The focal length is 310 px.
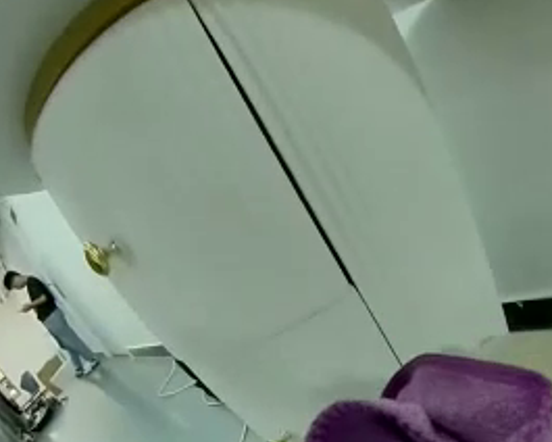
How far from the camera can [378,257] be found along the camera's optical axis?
0.21 meters

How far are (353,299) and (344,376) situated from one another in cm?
6.7

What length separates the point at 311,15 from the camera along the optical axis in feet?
0.64

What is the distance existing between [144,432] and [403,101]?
1.78 m

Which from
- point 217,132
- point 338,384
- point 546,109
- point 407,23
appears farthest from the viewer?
point 407,23

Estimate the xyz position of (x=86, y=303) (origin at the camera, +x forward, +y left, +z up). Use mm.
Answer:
(2639, 1657, -618)

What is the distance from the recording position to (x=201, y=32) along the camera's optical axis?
0.587 ft

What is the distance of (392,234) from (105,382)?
3.09 metres

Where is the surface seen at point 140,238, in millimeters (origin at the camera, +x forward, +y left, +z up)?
(213, 89, -9)

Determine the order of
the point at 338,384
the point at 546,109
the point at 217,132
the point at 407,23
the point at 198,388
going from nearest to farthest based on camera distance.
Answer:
the point at 217,132 < the point at 338,384 < the point at 546,109 < the point at 407,23 < the point at 198,388

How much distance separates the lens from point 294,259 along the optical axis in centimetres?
20.1

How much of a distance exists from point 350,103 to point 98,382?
333.4 centimetres

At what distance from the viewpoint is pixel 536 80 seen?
403mm

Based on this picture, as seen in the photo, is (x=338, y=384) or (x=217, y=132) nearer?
(x=217, y=132)

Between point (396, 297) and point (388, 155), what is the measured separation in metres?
0.10

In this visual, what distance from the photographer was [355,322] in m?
0.21

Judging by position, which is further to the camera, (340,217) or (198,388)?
(198,388)

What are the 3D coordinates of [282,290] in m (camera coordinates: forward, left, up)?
(0.207, -0.003, -0.045)

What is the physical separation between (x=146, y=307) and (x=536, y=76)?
620 millimetres

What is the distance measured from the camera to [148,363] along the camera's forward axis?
6.750 ft

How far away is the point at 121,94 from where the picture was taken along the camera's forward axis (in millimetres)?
191

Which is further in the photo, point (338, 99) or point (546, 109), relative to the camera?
point (546, 109)

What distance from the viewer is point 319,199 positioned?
197 millimetres
